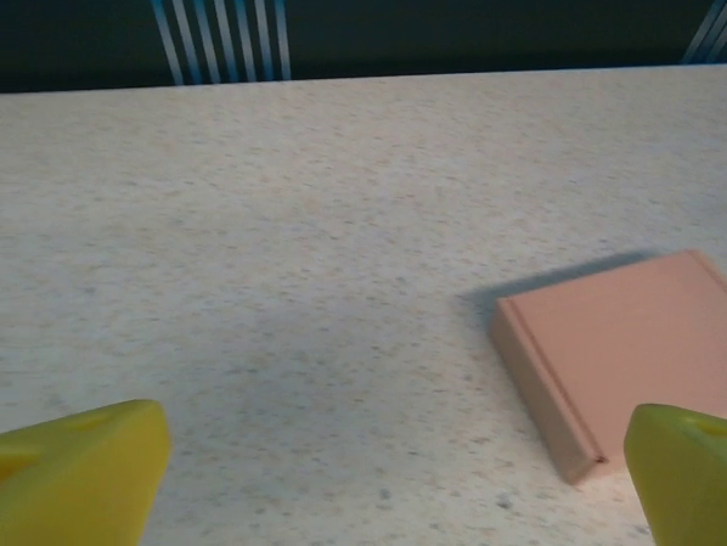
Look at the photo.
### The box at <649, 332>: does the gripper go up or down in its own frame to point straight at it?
down

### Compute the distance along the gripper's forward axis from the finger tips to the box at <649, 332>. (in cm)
16

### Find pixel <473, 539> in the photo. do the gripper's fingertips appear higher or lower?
higher

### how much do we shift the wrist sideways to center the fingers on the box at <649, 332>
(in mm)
149 right

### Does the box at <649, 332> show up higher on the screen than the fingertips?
yes

